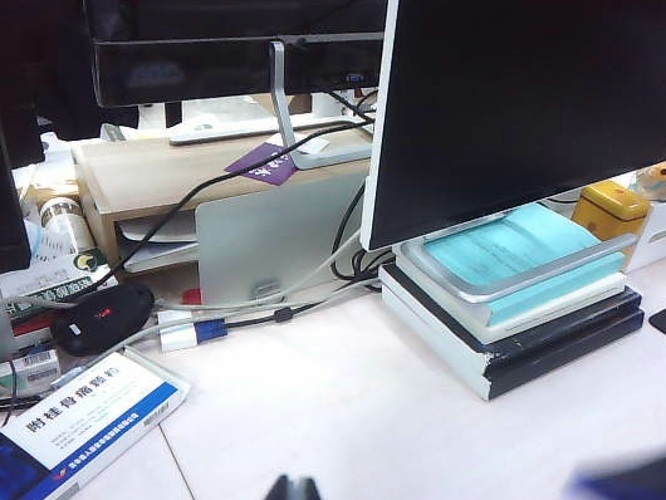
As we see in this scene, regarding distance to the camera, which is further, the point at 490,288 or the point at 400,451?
the point at 490,288

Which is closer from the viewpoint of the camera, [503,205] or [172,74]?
[503,205]

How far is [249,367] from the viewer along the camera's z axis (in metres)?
0.665

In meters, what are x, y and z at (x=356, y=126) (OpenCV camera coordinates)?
(0.038, -0.201, 0.930)

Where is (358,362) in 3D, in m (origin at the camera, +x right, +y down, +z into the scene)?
(0.031, 0.135, 0.683)

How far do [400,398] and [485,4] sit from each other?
0.409 metres

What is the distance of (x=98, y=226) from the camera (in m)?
0.700

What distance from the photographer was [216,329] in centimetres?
69.7

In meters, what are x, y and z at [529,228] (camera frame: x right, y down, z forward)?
(0.272, -0.030, 0.783)

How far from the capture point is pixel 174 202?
0.698 metres

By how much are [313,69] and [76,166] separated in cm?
35.9

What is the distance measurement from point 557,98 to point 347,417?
40.2 centimetres

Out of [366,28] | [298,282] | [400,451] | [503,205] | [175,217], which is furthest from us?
[366,28]

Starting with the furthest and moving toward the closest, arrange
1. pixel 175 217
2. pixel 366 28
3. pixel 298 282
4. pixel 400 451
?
pixel 366 28 → pixel 298 282 → pixel 175 217 → pixel 400 451

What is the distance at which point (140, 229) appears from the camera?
2.268 feet

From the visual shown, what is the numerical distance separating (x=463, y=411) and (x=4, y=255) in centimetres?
46.9

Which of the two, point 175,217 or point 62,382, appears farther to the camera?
point 175,217

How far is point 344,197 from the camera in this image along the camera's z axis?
2.459 ft

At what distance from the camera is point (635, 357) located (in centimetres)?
72.6

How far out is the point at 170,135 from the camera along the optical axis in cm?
86.7

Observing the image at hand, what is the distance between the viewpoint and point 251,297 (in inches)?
29.68

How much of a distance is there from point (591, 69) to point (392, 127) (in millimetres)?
257

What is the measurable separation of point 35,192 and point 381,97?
0.565 metres
